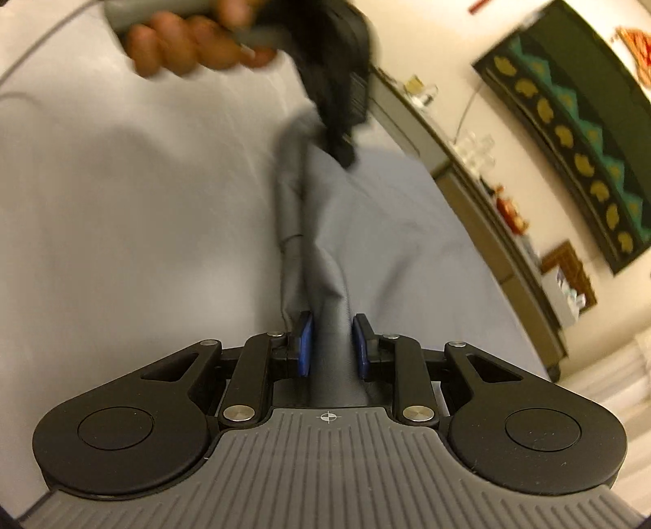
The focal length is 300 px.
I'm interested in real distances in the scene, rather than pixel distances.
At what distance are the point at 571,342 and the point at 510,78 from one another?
5.397ft

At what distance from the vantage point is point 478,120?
1.444 metres

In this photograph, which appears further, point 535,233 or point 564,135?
point 535,233

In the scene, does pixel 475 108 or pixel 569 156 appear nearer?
pixel 569 156

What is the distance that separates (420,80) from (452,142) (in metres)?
0.444

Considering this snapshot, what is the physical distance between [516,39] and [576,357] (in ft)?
6.542

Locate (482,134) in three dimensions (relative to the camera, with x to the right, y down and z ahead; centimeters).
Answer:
(85.6, -73.9, 146.2)

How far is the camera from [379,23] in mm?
1489

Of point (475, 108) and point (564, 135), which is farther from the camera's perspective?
point (475, 108)

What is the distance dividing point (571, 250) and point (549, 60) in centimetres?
108.8

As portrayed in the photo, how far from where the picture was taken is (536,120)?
1.210 m

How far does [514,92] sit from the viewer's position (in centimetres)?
121.8

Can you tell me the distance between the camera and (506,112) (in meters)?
1.345

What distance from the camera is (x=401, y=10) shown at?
138.7cm

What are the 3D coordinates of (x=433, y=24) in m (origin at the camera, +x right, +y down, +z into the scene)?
(0.621, -1.454, 1.340)

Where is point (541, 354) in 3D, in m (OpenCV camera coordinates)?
(1.110, 0.478, 1.273)

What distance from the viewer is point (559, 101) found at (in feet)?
3.587

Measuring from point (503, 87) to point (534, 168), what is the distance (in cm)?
48.7

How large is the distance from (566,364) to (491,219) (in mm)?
1246

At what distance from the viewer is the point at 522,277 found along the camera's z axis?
126.3cm

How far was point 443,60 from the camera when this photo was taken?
140.9 centimetres
